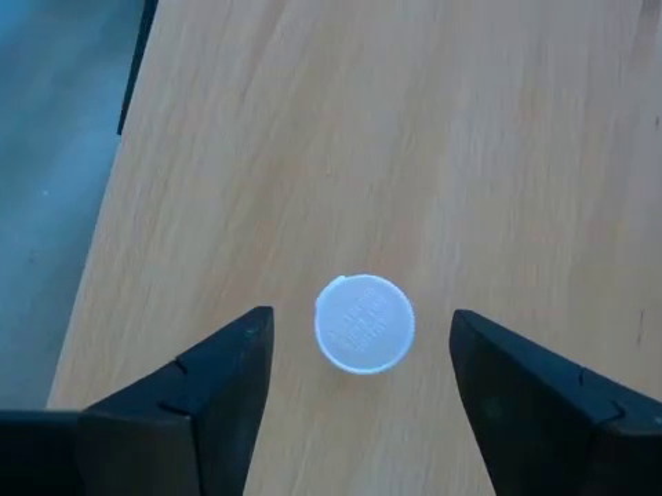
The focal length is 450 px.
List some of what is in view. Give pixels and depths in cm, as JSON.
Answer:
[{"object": "white cap", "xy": [363, 324], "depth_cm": 12.0}]

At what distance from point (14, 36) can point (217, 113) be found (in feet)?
3.887

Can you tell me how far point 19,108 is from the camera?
1.032 metres

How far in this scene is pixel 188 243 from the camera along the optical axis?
0.615 ft

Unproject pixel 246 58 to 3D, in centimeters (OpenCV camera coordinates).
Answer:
(-3.6, -8.1, 19.1)

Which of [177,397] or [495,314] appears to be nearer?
[177,397]

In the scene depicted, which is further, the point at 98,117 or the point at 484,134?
the point at 98,117

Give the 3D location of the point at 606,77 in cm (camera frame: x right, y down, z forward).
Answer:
(10.9, -6.8, 17.9)

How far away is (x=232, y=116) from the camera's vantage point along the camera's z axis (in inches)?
7.46

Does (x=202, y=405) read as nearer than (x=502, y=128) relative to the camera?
Yes

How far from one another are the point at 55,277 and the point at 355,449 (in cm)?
104.5

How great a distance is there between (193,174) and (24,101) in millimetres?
1118

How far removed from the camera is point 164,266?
0.187m

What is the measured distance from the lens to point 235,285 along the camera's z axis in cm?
18.5

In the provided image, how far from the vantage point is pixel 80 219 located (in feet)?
3.303

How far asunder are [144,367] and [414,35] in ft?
0.587

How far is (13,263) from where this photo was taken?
1018 millimetres

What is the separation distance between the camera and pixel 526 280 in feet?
0.578
